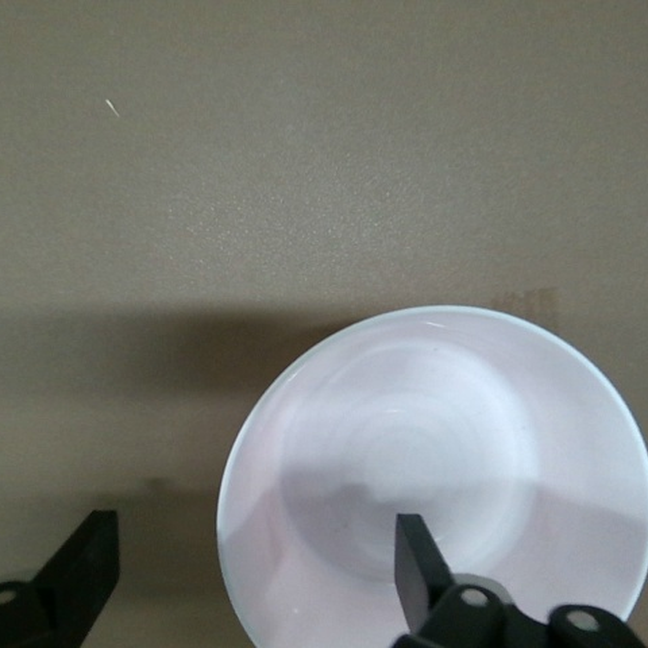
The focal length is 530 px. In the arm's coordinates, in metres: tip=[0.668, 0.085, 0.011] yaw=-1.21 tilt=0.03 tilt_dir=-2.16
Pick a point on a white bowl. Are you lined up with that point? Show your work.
White bowl: at (455, 415)
Spot straight below the gripper: (257, 527)
Offset right in the picture ~ 0.069 m
Offset up in the picture ~ 0.028 m
Picture right, in the arm's axes = (cos(yaw), sin(yaw)) = (cos(-1.21), sin(-1.21)) = (0.353, -0.936)
Picture up, in the arm's axes = (-sin(yaw), cos(yaw)) = (0.936, 0.353)
Move = offset right * picture right + offset up * picture up = 0.069 * (0.353, -0.936) + 0.028 * (0.936, 0.353) = (0.051, -0.055) m
New position = tip + move = (0.668, 0.085) + (0.051, -0.055) = (0.719, 0.030) m
Length of the move = sqrt(0.051**2 + (-0.055)**2) = 0.075 m
Lined up (within 0.02 m)? 0.075 >= 0.02, so no
